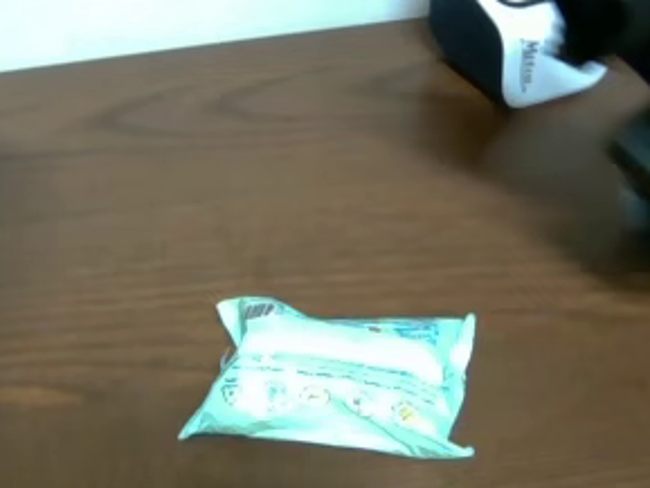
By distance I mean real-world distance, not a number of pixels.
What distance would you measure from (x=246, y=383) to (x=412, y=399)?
0.238 feet

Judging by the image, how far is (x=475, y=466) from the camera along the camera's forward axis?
12.34 inches

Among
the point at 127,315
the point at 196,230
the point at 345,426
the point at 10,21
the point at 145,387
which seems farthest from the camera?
the point at 10,21

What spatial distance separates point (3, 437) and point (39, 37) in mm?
356

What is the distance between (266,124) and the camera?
0.507 m

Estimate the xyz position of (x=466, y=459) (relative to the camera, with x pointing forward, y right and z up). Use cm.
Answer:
(31.6, 5.9, -9.2)

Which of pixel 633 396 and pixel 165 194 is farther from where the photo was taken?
pixel 165 194

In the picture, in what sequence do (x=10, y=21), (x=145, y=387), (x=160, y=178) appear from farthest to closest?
(x=10, y=21) > (x=160, y=178) > (x=145, y=387)

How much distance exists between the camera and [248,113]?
0.517 meters

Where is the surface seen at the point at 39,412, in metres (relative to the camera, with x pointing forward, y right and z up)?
(0.326, -0.134, -0.079)

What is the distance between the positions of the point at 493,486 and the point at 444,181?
0.206 meters

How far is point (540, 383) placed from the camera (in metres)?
0.347

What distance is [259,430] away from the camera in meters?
0.314

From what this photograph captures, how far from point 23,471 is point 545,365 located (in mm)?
244

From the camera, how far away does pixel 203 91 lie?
0.541 meters

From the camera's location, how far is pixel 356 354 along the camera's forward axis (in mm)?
331

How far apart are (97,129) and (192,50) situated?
0.123 metres

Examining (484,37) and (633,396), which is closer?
(633,396)

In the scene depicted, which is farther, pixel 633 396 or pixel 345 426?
pixel 633 396

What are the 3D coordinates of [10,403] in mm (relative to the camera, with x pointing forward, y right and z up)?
(329, -151, -76)

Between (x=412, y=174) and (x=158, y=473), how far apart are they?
0.248 meters

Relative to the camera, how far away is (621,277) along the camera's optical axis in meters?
0.400

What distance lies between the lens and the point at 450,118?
0.511 metres
